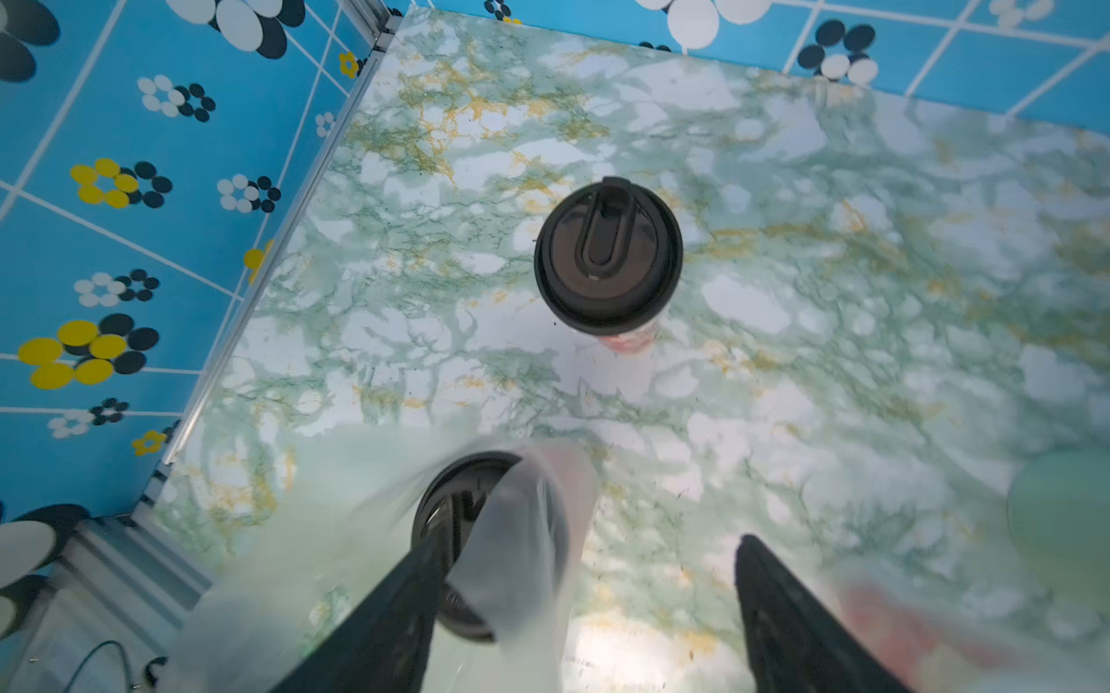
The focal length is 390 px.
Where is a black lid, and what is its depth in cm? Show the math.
Location: (610, 237)
Edge pixels: (555, 312), (663, 203)
Size in pixels = sqrt((663 - 555)^2 + (312 - 203)^2) = 153 px
True size ≈ 8.5 cm
Depth = focal length * true size / size in pixels = 390 * 8.5 / 153 = 21.7 cm
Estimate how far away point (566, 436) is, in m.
0.376
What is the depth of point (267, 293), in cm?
47.9
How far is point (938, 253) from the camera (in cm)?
35.2
